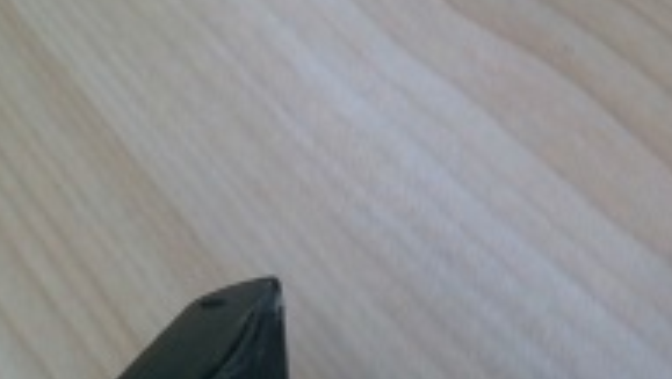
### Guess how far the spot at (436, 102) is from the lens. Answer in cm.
14.7 cm

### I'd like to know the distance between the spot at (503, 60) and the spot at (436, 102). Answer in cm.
1.8 cm

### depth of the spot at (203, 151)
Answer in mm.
141 mm

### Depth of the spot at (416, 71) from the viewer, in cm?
15.1 cm

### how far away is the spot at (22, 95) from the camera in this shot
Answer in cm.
14.6 cm

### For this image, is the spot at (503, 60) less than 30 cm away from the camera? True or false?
True

